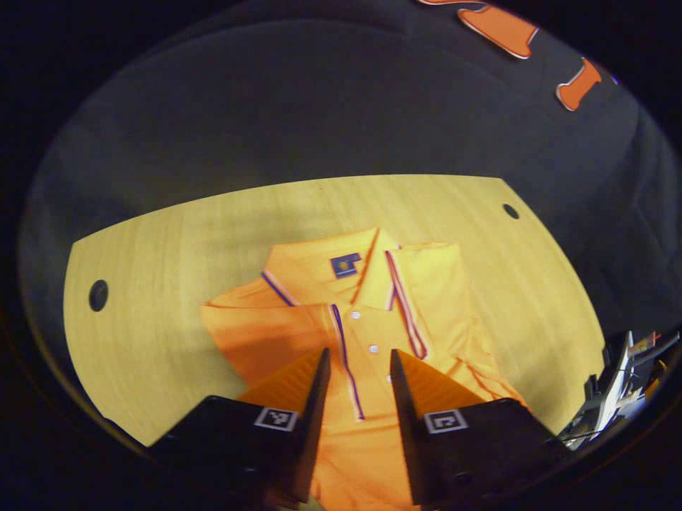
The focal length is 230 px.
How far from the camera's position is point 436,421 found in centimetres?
5.6

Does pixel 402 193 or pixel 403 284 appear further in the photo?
pixel 402 193

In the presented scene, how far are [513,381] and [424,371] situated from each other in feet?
0.866

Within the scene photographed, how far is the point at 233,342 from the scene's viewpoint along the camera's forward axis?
0.702 feet

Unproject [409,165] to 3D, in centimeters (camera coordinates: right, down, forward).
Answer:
(13.0, -20.0, 39.7)

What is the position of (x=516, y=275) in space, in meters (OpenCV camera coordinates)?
(0.310, 0.038, 0.316)

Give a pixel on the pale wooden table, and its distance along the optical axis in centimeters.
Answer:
(190,234), 28.9 centimeters

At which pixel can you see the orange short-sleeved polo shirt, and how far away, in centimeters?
(361,320), 24.4 centimeters

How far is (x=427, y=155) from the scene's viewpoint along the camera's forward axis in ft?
1.243

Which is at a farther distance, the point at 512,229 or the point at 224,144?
the point at 512,229

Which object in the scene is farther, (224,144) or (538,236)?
(538,236)

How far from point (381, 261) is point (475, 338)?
0.176 m

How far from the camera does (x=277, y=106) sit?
0.730ft

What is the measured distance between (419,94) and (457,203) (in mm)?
251

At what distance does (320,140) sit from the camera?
0.977ft

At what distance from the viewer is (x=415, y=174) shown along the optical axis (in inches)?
16.78

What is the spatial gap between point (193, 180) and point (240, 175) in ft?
0.263

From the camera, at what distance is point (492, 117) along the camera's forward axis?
293 mm

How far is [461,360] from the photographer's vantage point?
0.740ft
